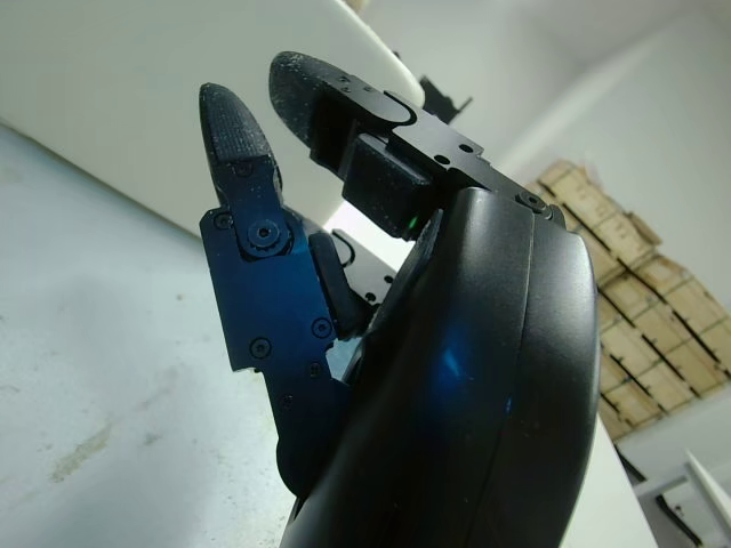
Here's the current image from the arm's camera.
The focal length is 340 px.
Question: Please tell me the depth of the spot at <106, 499> as seen from the camera.
1: 5.2 inches
2: 2.4 inches
Answer: 1: 5.2 inches

Question: Please tell me the depth of the spot at <288, 48> as seen from the camera.
1: 27.9 inches
2: 14.5 inches
3: 7.5 inches
Answer: 3: 7.5 inches

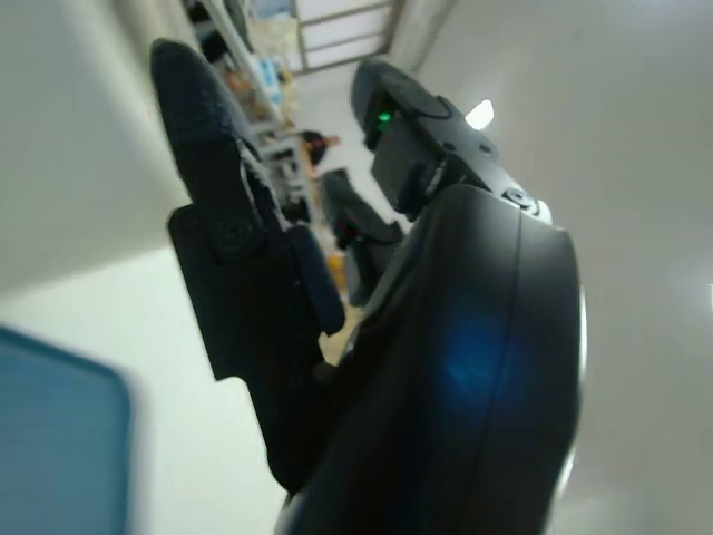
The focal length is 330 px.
Question: Please tell me the depth of the spot at <45, 439> as seen from the camera.
1: 8.0 inches
2: 3.7 inches
Answer: 1: 8.0 inches

Question: Please tell me the depth of the spot at <665, 347> as seen from the camera.
1: 55.3 inches
2: 36.1 inches
3: 84.6 inches
4: 23.6 inches
Answer: 3: 84.6 inches

